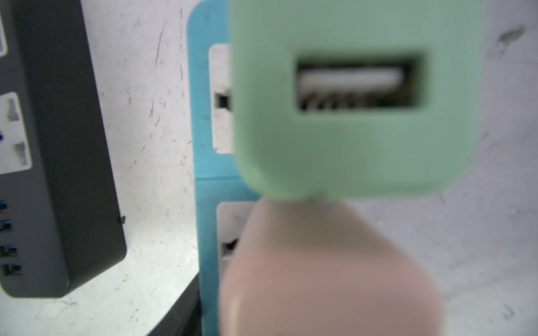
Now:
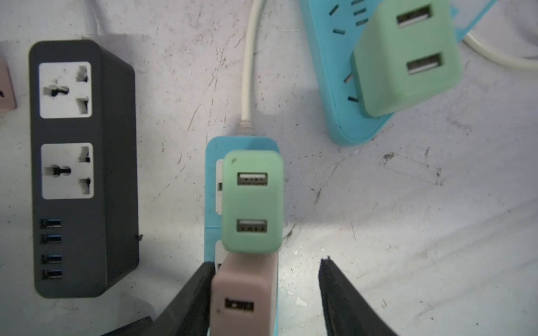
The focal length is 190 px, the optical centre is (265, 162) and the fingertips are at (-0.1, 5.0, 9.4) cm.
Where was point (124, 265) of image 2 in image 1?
[100, 254]
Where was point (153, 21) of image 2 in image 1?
out of view
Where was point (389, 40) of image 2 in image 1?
out of view
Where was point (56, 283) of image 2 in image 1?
[19, 279]
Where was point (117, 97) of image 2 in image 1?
[47, 26]
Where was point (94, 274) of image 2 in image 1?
[52, 268]
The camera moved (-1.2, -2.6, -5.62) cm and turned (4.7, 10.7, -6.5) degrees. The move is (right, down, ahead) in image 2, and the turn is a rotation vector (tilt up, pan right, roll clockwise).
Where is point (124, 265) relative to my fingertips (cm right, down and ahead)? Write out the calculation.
Same point in image 1: (100, 254)
Lens distortion: small
With the camera's turn undone = (100, 254) rotated by (-4.7, -10.7, 6.5) degrees = (-1, 271)
Disparity in x = -1 - 124 = -125 px
Pixels from centre = -1 - 265 = -266 px
Depth = (focal length * move right - pixels from centre * move ahead) / disparity = (190 * (-1.2) - (-266) * (-5.62)) / (-125) = (-228 - 1494.92) / (-125) = -1722.92 / (-125) = 13.8 cm
Right of the camera ≈ -10.3 cm
Down from the camera ≈ 7.0 cm
From the fingertips = (right, down, depth) - fingertips = (-10.3, 7.0, 13.8) - (-0.1, 5.0, 9.4) = (-10.2, 2.0, 4.4) cm
Is that point where the fingertips would close? no
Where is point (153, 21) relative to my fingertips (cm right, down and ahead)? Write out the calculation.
Same point in image 1: out of view, so can't triangulate
Estimated depth ≈ 15.4 cm
Right of the camera ≈ -9.2 cm
Down from the camera ≈ -10.7 cm
From the fingertips = (right, down, depth) - fingertips = (-9.2, -10.7, 15.4) - (-0.1, 5.0, 9.4) = (-9.1, -15.7, 6.0) cm
Is that point where the fingertips would close? no
